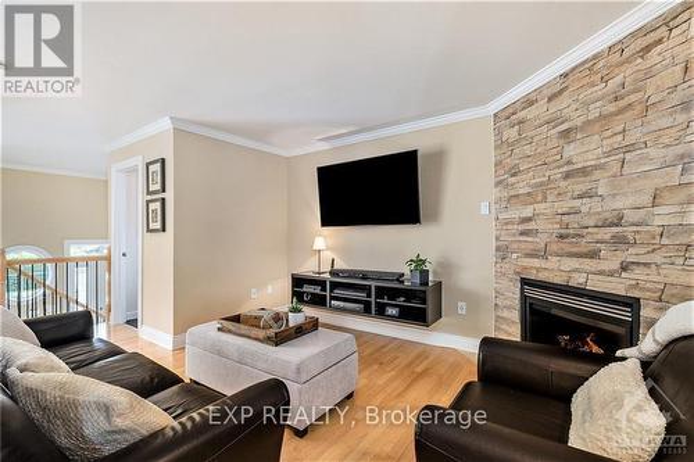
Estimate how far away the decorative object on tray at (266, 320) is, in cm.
221.3
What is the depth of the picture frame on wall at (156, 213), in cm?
331.2
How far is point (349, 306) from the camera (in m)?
3.303
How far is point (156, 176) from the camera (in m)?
3.316
